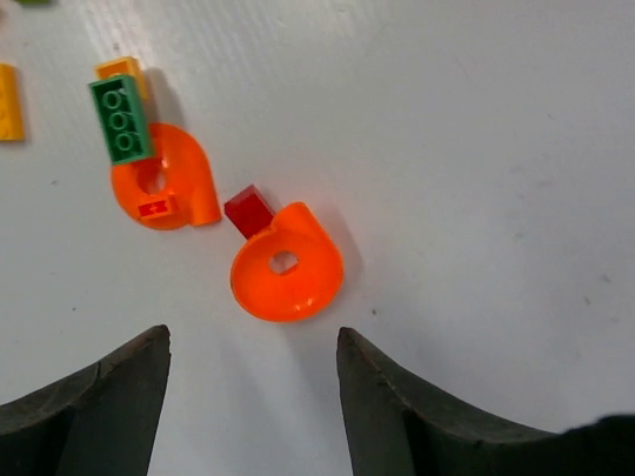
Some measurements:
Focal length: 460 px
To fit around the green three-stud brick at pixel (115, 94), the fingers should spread 1.7 cm.
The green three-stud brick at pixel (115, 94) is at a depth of 17.7 cm.
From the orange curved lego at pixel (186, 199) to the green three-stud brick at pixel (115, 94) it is 5.0 cm.
